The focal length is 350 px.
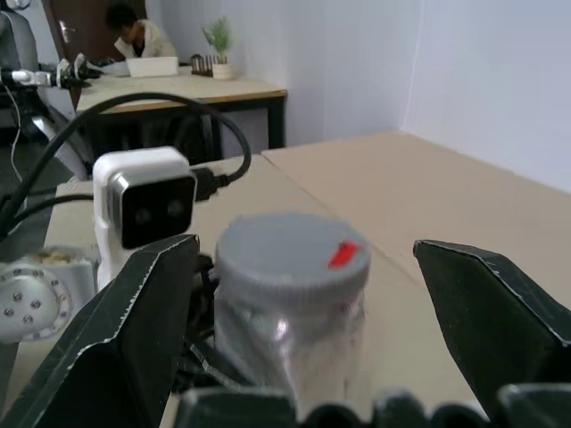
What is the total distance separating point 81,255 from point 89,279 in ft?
0.06

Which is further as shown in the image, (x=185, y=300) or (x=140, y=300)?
(x=185, y=300)

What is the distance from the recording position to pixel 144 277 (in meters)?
0.07

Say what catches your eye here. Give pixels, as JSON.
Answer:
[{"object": "lid", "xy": [290, 249]}, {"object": "potted plant", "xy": [219, 41]}, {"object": "person", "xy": [134, 26]}]

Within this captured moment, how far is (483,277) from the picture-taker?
7.3 cm

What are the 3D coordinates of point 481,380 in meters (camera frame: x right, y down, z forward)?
(0.044, 0.036, 0.074)

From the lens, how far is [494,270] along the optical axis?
71 millimetres

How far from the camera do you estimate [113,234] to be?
0.18 m

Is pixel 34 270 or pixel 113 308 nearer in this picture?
pixel 113 308

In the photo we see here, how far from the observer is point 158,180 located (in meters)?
0.17

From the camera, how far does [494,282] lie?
0.07 metres

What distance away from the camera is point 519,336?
0.06 metres

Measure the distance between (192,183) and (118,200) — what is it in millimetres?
37

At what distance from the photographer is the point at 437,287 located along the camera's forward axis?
91mm

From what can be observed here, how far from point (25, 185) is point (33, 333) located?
10.9cm

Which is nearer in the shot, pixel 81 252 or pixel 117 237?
pixel 117 237

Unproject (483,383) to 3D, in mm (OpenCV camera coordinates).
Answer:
(44, 37, 73)

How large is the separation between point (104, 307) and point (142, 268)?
0.01 meters
